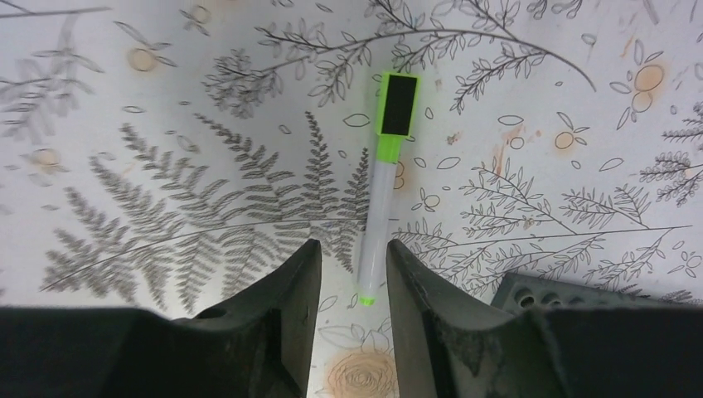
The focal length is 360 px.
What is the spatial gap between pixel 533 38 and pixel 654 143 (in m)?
0.08

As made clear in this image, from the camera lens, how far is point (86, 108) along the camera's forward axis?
13.5 cm

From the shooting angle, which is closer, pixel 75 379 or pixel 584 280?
pixel 75 379

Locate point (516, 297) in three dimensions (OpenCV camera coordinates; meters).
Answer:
(0.081, 0.047, 0.179)

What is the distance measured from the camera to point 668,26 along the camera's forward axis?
146 mm

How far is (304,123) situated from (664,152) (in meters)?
0.17

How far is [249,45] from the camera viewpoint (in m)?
0.13

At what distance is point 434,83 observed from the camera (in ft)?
0.48

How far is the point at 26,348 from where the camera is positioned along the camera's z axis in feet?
0.10

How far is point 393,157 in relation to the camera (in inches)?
5.77

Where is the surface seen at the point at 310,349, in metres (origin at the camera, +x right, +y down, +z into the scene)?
(-0.014, 0.048, 0.117)

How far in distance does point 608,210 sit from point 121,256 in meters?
0.23

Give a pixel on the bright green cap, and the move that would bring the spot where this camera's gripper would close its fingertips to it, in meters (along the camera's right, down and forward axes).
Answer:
(397, 104), offset (0.017, -0.056, -0.014)

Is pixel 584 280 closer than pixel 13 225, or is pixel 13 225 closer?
pixel 13 225

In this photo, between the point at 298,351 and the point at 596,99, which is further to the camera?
the point at 596,99

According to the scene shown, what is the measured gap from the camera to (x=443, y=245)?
17.4 cm

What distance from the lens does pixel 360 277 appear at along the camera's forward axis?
0.17m

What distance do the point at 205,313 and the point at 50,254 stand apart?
0.13 meters
